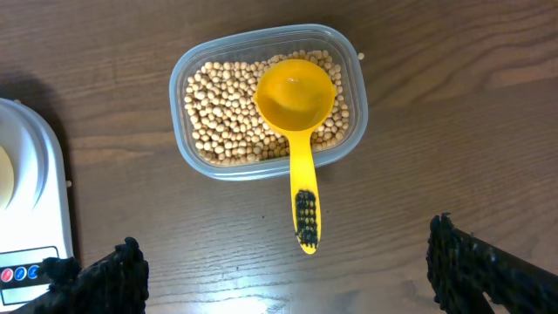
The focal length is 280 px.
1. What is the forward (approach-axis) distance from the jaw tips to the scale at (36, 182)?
16.6cm
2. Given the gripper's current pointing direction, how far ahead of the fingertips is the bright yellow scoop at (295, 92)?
17.8cm
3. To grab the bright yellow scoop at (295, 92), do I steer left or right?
Right
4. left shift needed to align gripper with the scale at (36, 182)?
Yes
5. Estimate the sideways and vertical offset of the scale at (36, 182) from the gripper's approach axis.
Left 23.7cm and down 6.7cm
